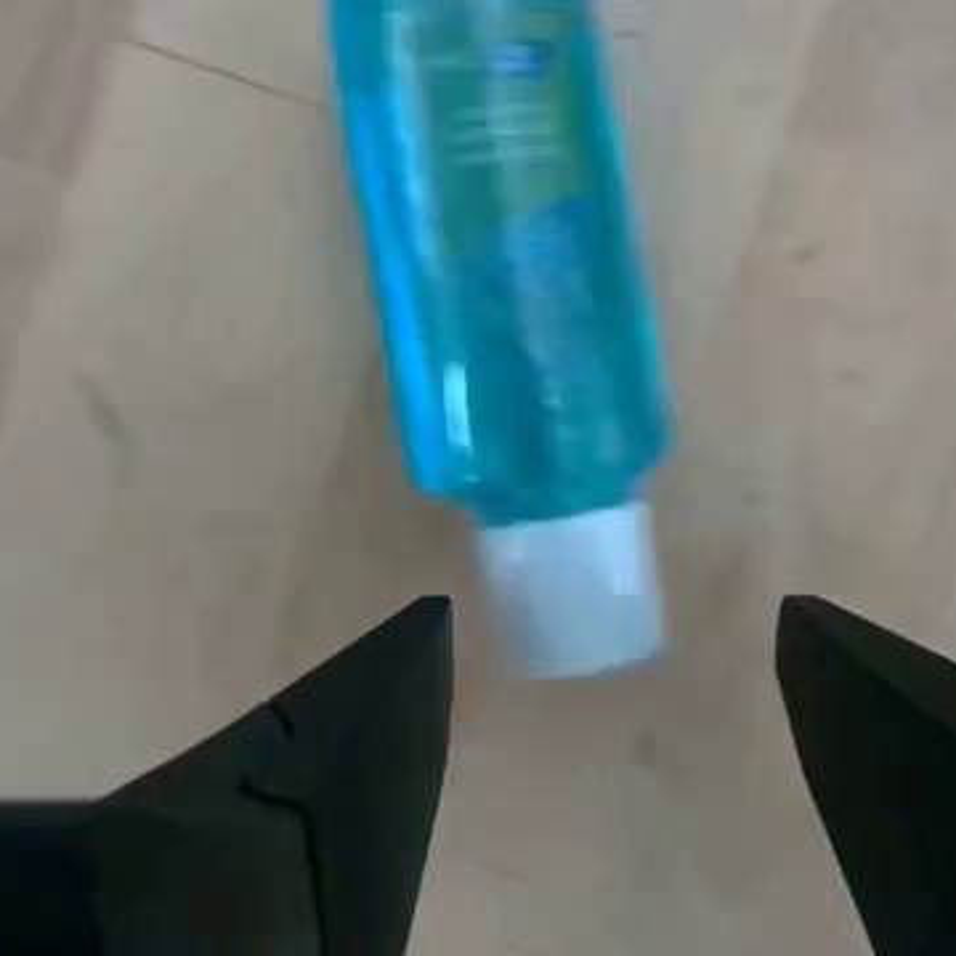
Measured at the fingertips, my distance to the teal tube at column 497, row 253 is 5 cm.
